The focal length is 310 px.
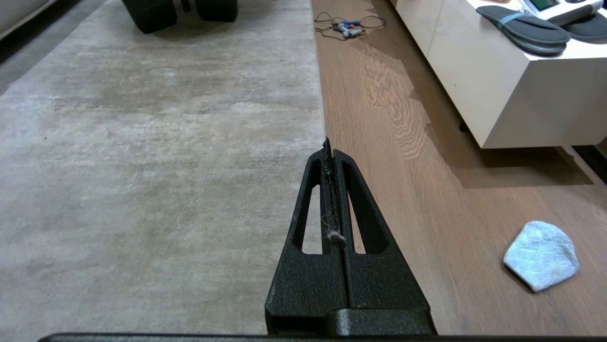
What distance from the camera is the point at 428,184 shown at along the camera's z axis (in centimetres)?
98.6

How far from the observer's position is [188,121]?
1196mm

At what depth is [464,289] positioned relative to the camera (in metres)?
0.754

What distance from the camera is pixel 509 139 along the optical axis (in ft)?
3.000

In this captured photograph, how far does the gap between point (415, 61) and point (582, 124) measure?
0.789 m

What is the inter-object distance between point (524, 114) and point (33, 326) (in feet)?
4.462

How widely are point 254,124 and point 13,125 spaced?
3.073 feet

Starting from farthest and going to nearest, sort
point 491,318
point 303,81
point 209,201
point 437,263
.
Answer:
1. point 303,81
2. point 209,201
3. point 437,263
4. point 491,318

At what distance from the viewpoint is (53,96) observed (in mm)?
1307

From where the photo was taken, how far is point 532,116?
85.5cm

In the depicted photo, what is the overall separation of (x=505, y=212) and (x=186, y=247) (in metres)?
0.927

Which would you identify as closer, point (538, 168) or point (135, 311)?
point (135, 311)

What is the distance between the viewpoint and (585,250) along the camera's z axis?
0.822 meters

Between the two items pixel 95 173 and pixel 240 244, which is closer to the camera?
pixel 240 244

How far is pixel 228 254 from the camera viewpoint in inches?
32.42

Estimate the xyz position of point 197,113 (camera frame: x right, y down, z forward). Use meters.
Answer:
(-0.423, -0.239, 1.228)

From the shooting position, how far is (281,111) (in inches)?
48.70

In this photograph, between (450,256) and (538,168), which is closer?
(450,256)

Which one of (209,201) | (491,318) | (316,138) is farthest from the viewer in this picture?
(316,138)

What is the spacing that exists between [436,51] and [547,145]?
0.522 meters

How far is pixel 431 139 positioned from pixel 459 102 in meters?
0.156

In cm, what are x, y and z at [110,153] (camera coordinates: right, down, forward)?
(-68.5, -7.0, 108.1)

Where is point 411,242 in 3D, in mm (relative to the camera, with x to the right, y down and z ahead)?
(298, 190, 846)
